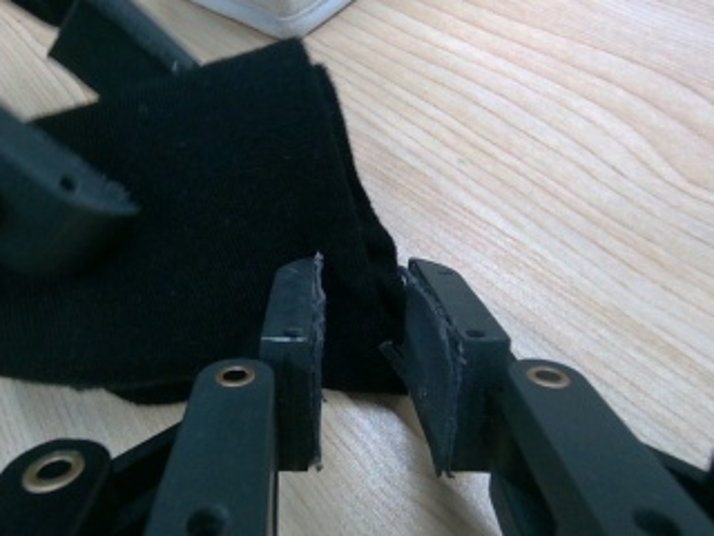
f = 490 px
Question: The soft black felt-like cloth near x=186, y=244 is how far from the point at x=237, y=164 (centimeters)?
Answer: 2.3 centimeters

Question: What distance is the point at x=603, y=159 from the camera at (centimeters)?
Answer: 14.7 centimeters

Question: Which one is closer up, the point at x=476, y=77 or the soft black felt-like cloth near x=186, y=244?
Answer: the soft black felt-like cloth near x=186, y=244

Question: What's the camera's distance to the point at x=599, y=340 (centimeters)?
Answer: 11.7 centimeters

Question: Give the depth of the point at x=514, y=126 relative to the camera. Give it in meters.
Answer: 0.159 meters

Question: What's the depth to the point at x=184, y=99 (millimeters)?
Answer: 101 millimeters

